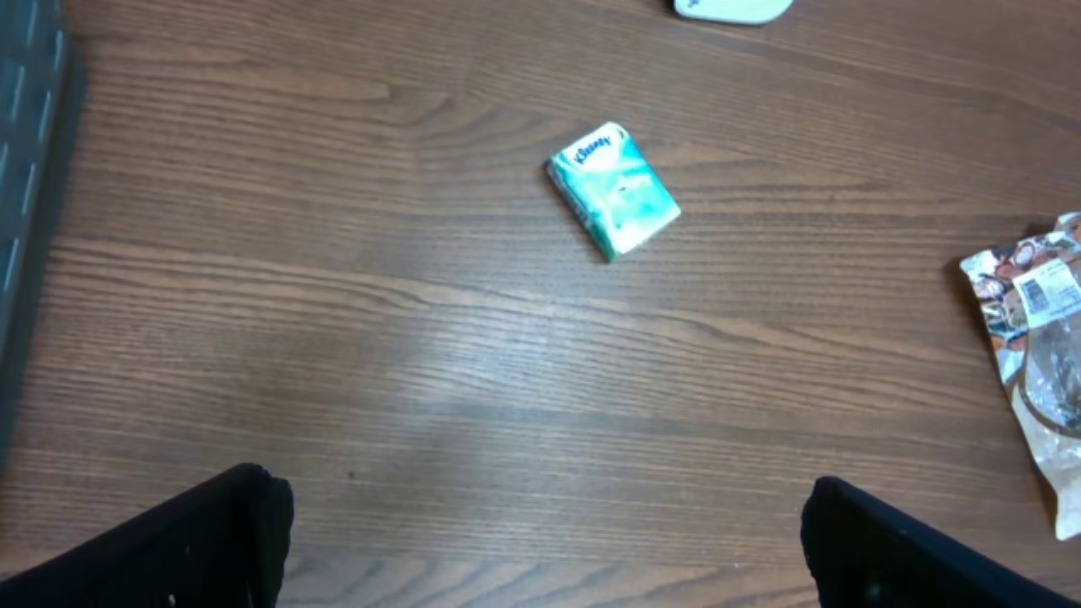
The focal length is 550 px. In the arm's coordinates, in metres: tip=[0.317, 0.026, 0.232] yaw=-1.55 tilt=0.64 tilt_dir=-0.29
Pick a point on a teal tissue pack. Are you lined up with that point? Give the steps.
Teal tissue pack: pixel (620, 201)
Where the gripper would land, going straight down: (451, 420)
Gap right in the picture ≈ 0.096 m
Gap up in the picture ≈ 0.133 m
Picture right, in the arm's axes = (cos(yaw), sin(yaw)) = (cos(-1.55), sin(-1.55)) = (0.021, -1.000)
Picture up, in the arm's axes = (-sin(yaw), cos(yaw)) = (1.000, 0.021)
Move = gap right * picture right + gap up * picture up = 0.096 * (0.021, -1.000) + 0.133 * (1.000, 0.021) = (0.135, -0.093) m
Target = tip + move = (0.317, 0.026) + (0.135, -0.093) = (0.452, -0.067) m
Distance to move = sqrt(0.135^2 + (-0.093)^2) = 0.164 m
Lined up (within 0.02 m)? 0.164 >= 0.02, so no
